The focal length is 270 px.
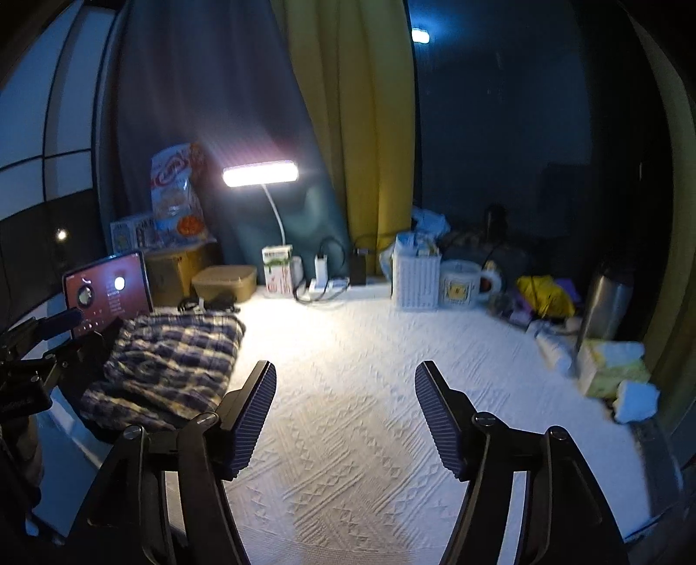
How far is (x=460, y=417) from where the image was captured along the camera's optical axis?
7.4 cm

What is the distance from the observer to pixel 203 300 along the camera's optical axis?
577 millimetres

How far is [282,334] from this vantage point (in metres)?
0.49

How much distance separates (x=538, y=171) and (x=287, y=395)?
801mm

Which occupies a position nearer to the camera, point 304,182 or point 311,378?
point 311,378

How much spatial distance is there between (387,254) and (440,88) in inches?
18.55

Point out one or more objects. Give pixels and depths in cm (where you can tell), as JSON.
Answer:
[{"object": "lit desk lamp", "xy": [261, 174], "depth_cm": 47.4}, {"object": "white basket", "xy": [416, 278], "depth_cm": 53.5}, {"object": "bare white cover", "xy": [348, 435], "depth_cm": 28.6}, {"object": "steel flask", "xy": [607, 304]}, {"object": "mug", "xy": [463, 285], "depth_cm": 52.7}]

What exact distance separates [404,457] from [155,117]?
939 mm

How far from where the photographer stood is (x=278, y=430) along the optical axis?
29.3 centimetres

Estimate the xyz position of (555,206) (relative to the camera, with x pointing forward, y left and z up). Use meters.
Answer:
(0.557, -0.597, 0.263)

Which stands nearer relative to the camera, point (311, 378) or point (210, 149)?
point (311, 378)

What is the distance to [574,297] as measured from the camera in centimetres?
47.8

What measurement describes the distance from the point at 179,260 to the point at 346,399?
500mm

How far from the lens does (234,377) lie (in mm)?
377

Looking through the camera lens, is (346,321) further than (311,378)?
Yes

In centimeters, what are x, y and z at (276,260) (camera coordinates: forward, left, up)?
(60.4, 16.0, 8.9)

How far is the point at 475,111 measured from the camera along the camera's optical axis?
1.660 ft

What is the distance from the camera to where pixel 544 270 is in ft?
2.04
